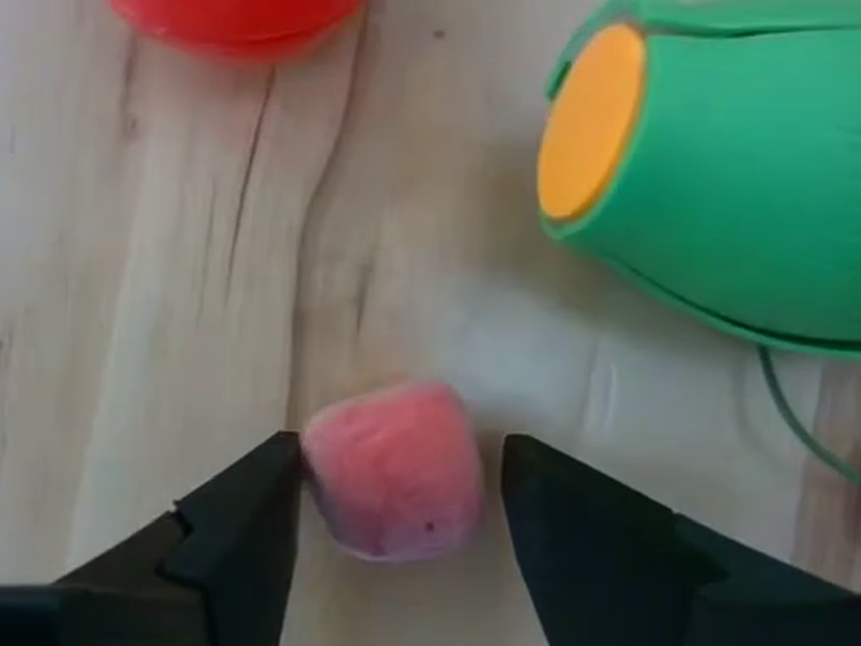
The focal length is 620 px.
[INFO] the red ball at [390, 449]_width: 2.8 centimetres.
